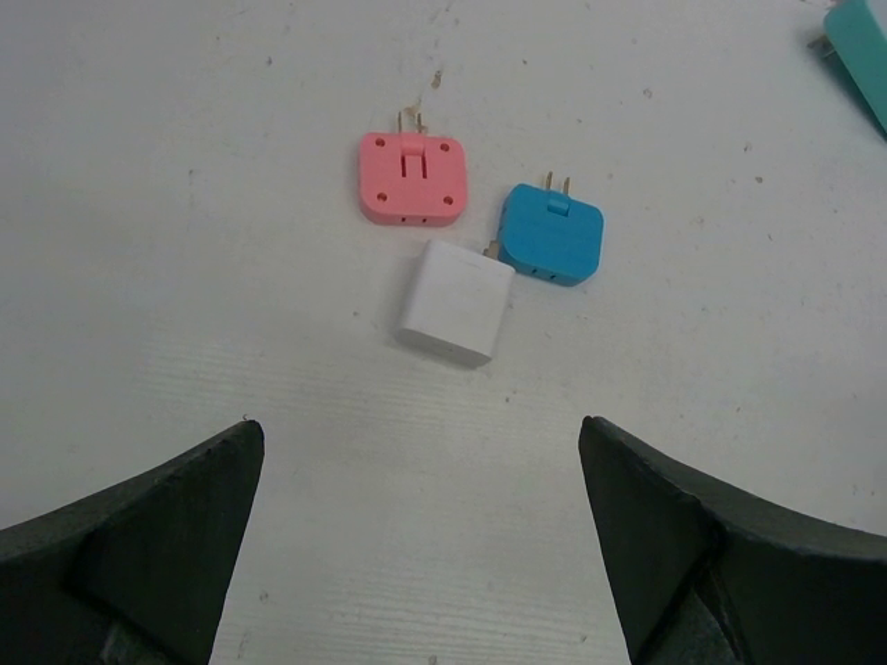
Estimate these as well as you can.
1. If the arm adds an item to the left end of the row formed by the blue adapter seen at 553,233 and the pink adapter seen at 413,179, which one does it go next to, the blue adapter seen at 553,233 or the pink adapter seen at 413,179?
a. the pink adapter b. the blue adapter
a
2. After an up-down flip of the picture, where would the blue adapter seen at 553,233 sit relative to the pink adapter seen at 413,179: left or right?
a. right b. left
a
